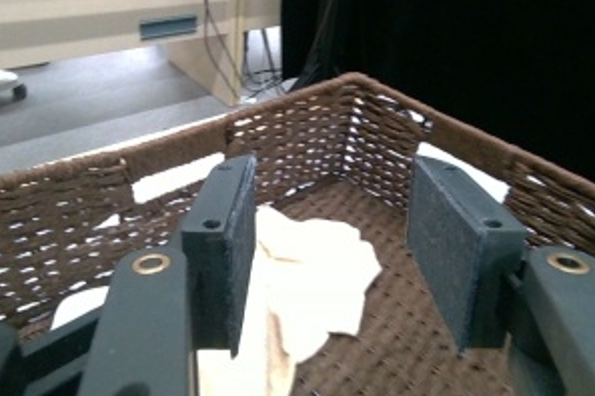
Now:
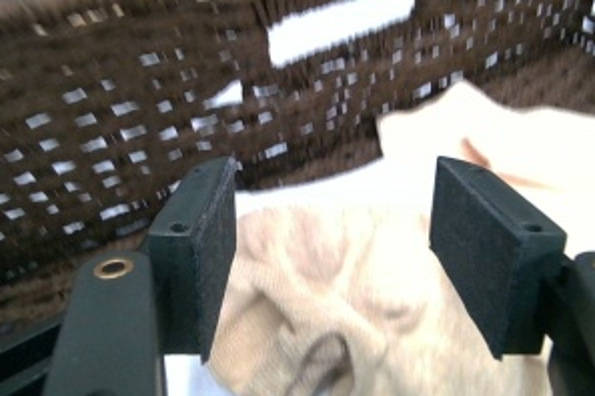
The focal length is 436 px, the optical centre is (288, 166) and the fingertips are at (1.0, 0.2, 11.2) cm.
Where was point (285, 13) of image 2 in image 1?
[142, 175]
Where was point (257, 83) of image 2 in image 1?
[127, 213]
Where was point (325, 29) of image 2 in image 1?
[167, 181]
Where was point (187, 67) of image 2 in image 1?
[84, 207]
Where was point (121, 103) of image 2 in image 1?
[43, 229]
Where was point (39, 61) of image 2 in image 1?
out of view
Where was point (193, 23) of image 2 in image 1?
[88, 182]
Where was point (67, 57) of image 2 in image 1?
[15, 204]
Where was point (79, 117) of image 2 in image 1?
[16, 238]
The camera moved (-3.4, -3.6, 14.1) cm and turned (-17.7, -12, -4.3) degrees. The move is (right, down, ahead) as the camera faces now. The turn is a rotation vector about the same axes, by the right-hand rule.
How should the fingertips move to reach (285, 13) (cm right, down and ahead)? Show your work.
Same point in image 1: (142, 175)
Lens distortion: small
With the camera's turn undone = (142, 175) rotated by (17.7, 12, 4.3) degrees = (239, 31)
Disparity in x = 239 − 285 = -46 px
Pixels from centre = 239 − 288 = -49 px
Depth = (focal length × move right − pixels from centre × move ahead) ÷ disparity = (436 × (-3.4) − (-49) × 14.1) ÷ (-46) = (-1482.4 − (-690.9)) ÷ (-46) = -791.5 ÷ (-46) = 17.2 cm
Right of the camera = (x − centre x) × depth ÷ focal length = (285 − 288) × 17.2 ÷ 436 = -0.1 cm
Down from the camera = (y − centre y) × depth ÷ focal length = (13 − 166) × 17.2 ÷ 436 = -6.0 cm
Offset = (right, down, depth) − fingertips = (-0.1, -6.0, 17.2) − (1.0, 0.2, 11.2) = (-1.1, -6.2, 6.0) cm
Is that point where the fingertips would close? no
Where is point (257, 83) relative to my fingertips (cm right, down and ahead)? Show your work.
Same point in image 1: (127, 213)
Lens distortion: small
With the camera's turn undone = (127, 213) rotated by (17.7, 12, 4.3) degrees = (225, 69)
Disparity in x = 225 − 257 = -32 px
Pixels from centre = 225 − 288 = -63 px
Depth = (focal length × move right − pixels from centre × move ahead) ÷ disparity = (436 × (-3.4) − (-63) × 14.1) ÷ (-32) = (-1482.4 − (-888.3)) ÷ (-32) = -594.1 ÷ (-32) = 18.6 cm
Right of the camera = (x − centre x) × depth ÷ focal length = (257 − 288) × 18.6 ÷ 436 = -1.3 cm
Down from the camera = (y − centre y) × depth ÷ focal length = (83 − 166) × 18.6 ÷ 436 = -3.5 cm
Offset = (right, down, depth) − fingertips = (-1.3, -3.5, 18.6) − (1.0, 0.2, 11.2) = (-2.3, -3.7, 7.4) cm
Is that point where the fingertips would close? no
